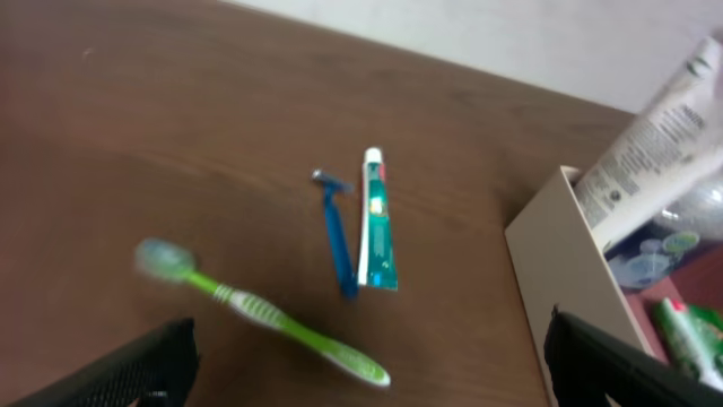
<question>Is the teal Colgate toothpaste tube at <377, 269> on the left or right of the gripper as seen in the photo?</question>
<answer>right</answer>
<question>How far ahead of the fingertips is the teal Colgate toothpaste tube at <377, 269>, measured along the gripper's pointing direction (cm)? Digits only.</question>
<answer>16.7</answer>
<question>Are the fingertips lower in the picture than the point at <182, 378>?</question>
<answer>no</answer>
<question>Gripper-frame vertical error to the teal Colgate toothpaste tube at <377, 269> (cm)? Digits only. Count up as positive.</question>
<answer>-10.1</answer>
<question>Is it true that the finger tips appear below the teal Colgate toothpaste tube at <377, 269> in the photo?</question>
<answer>yes</answer>
